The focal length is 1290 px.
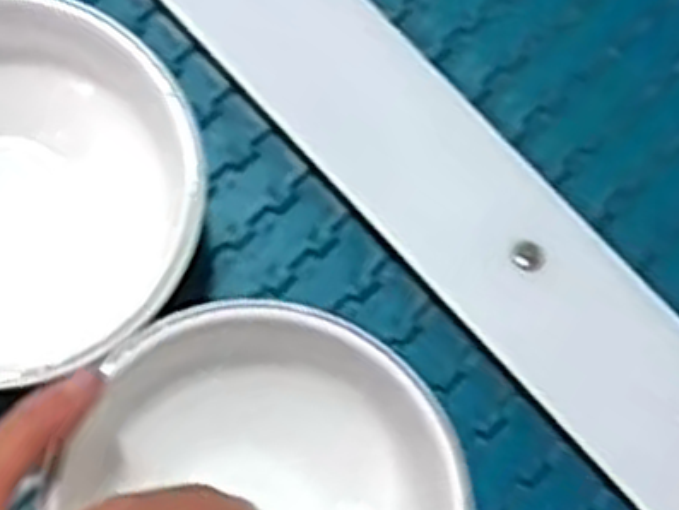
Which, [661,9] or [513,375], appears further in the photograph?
[661,9]

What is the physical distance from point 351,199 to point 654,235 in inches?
4.08

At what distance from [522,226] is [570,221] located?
0.017m

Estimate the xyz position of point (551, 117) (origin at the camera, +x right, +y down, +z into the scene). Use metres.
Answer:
(0.074, -0.048, 0.452)

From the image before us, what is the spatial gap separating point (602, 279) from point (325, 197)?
96mm

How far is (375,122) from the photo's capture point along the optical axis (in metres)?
0.439

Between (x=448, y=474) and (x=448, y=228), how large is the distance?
101 millimetres

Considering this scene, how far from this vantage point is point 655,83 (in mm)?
462

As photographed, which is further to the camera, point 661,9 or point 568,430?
point 661,9

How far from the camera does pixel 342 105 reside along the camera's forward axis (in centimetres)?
43.8

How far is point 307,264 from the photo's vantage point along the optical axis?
42.0 centimetres

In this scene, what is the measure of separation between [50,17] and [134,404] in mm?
116

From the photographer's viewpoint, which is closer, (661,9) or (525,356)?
(525,356)

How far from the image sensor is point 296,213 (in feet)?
1.396

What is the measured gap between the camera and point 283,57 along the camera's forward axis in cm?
43.8

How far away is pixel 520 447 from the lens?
41.6cm

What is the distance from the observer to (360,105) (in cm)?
44.0

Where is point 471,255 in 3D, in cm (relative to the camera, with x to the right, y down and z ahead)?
(4.3, 0.0, 43.1)

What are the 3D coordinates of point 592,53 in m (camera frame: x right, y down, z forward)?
(0.090, -0.071, 0.461)

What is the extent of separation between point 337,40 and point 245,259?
0.280 ft

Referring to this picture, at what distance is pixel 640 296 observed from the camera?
1.427ft
